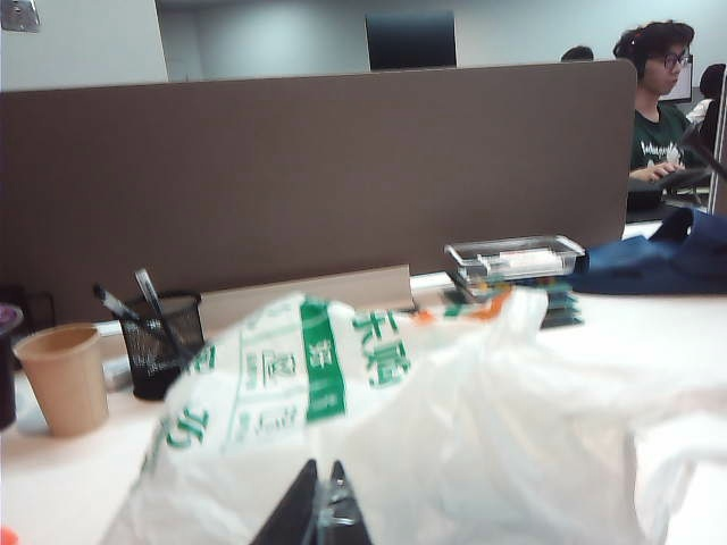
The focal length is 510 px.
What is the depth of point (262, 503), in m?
0.231
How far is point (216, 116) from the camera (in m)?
0.696
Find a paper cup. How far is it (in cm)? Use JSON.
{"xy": [59, 358], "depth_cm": 46.7}
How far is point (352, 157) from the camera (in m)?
0.759
